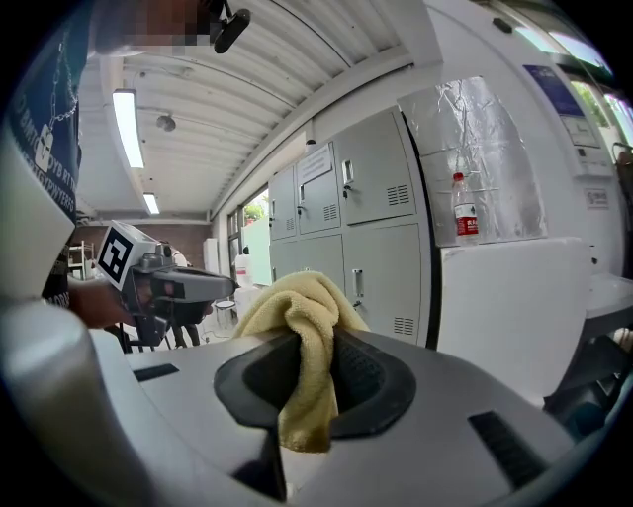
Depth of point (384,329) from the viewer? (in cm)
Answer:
I'd say 50.3 centimeters.
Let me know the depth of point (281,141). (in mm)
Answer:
Close to 1604 millimeters.
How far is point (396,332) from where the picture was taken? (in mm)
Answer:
Somewhere near 473 millimeters.
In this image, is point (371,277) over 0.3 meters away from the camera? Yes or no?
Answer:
Yes.
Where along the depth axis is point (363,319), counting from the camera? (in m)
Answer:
It's 0.560 meters away.
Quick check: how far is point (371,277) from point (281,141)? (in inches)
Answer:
About 76.9 inches, straight-line.
